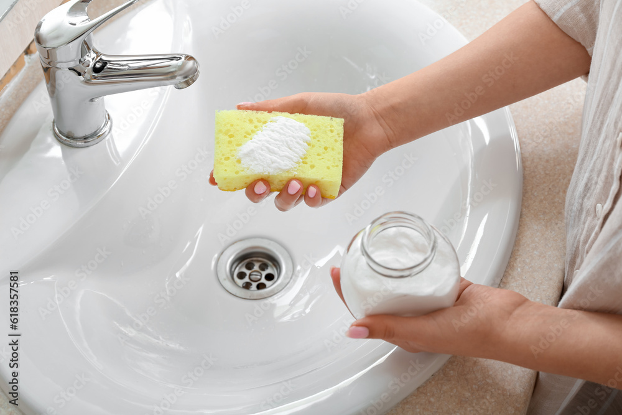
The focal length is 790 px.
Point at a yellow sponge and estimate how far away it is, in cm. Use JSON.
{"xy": [305, 171], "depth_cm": 66.3}
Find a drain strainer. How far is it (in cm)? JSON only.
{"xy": [254, 268], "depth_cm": 79.2}
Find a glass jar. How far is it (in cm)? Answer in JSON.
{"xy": [399, 269], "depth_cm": 53.4}
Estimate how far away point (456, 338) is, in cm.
57.9
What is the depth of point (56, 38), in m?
0.606
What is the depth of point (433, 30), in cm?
79.8
